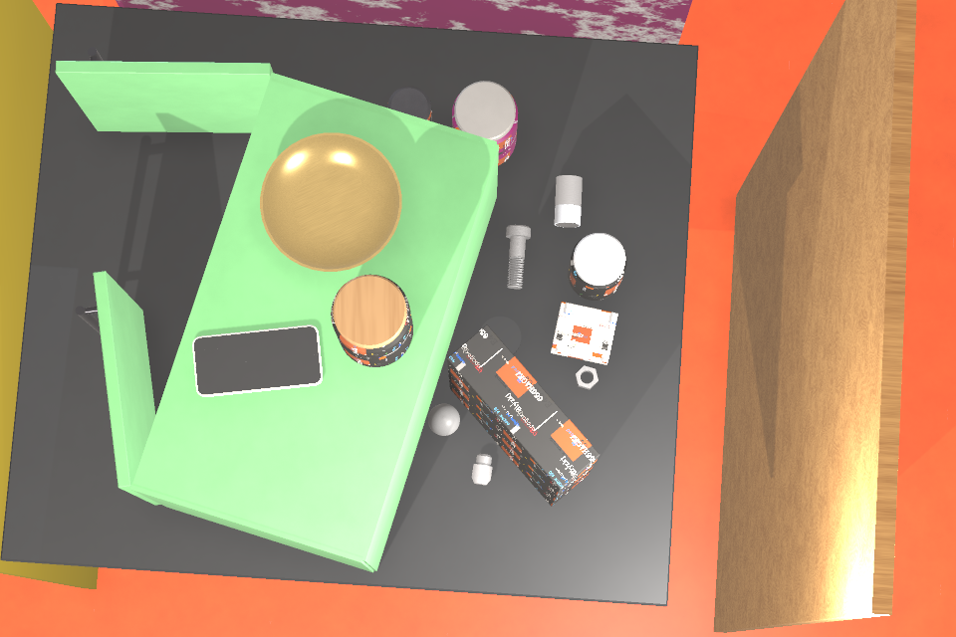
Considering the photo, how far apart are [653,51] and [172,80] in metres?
0.645

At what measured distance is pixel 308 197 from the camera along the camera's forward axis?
253.7 centimetres

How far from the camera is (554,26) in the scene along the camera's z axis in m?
3.332

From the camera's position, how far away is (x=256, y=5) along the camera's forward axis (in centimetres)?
333.1

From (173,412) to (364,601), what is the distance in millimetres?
1253

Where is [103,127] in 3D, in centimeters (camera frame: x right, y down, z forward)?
(-47.4, -24.1, 283.0)

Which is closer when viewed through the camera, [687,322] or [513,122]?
[513,122]

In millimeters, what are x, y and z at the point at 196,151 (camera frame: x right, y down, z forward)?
(-358, -212, 2848)

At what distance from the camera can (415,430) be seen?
2663 millimetres

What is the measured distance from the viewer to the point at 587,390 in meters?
2.802

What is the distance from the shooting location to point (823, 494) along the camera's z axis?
2.582 metres

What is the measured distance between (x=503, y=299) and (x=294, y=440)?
430mm

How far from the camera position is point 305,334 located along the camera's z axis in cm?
250.9

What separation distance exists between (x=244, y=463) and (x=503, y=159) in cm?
56.8

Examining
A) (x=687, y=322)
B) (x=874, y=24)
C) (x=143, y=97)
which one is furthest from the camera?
(x=687, y=322)

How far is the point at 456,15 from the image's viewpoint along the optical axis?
3.311 m

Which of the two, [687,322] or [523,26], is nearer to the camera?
[523,26]
